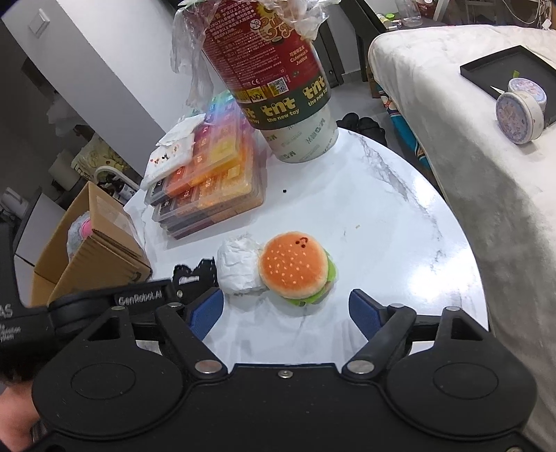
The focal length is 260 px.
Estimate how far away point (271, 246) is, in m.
0.200
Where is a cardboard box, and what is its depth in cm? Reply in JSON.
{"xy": [108, 258], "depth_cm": 22.8}
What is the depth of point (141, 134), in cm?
82.5
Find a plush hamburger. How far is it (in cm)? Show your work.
Location: (296, 267)
Endpoints: (279, 294), (315, 239)
Apparent span = √((315 − 279)² + (294 − 239)²) = 66 px
Physical span ≈ 4.8 cm
Distance from the camera = focal length × physical span ÷ apparent span = 260 × 4.8 ÷ 66 = 18.9 cm
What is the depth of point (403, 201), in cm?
20.8
